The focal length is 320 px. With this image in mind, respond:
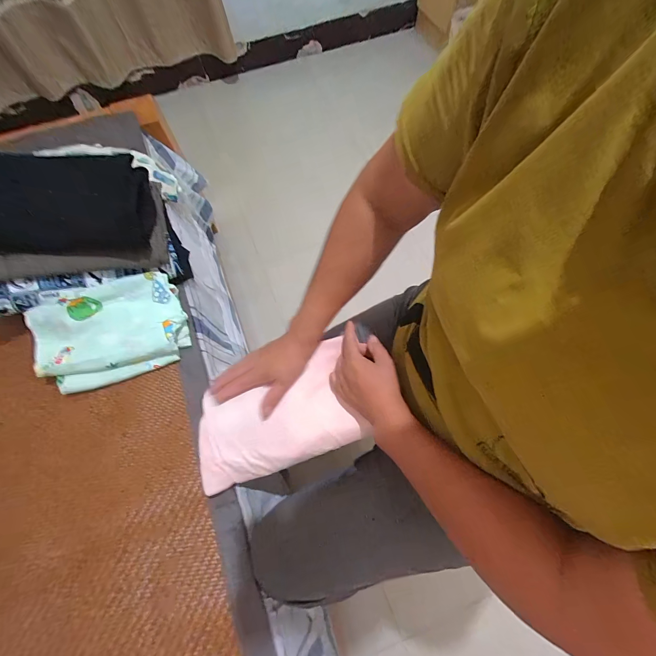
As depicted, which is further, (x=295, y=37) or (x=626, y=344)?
(x=295, y=37)

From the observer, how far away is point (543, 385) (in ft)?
0.66

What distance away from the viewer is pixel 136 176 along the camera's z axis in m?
0.55

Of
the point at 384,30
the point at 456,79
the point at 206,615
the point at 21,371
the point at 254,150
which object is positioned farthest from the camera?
the point at 384,30

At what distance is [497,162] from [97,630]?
69.2cm

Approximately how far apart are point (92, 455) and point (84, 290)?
26.9 cm

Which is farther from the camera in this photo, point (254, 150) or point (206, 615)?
point (254, 150)

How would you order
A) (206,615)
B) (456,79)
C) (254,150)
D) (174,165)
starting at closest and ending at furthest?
(456,79), (206,615), (174,165), (254,150)

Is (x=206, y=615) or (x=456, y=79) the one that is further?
(x=206, y=615)

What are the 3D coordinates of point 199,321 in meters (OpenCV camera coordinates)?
(-0.255, -0.013, 0.630)

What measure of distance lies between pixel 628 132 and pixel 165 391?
23.91 inches

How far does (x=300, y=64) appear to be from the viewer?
1.62m

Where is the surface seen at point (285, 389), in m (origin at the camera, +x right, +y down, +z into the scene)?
(-0.060, 0.087, 0.445)

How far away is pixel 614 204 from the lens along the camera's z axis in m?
0.16

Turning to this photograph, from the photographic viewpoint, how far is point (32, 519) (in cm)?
47.2

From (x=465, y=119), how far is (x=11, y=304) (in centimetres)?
68.2

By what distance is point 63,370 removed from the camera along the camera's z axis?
1.679 ft

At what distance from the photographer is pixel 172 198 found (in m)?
0.74

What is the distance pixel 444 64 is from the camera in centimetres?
22.5

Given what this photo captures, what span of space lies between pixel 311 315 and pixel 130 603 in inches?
18.30

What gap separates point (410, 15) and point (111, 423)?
2169 millimetres

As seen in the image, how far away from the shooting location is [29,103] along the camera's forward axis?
1512 mm

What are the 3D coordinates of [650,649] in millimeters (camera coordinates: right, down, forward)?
(188, 187, 184)
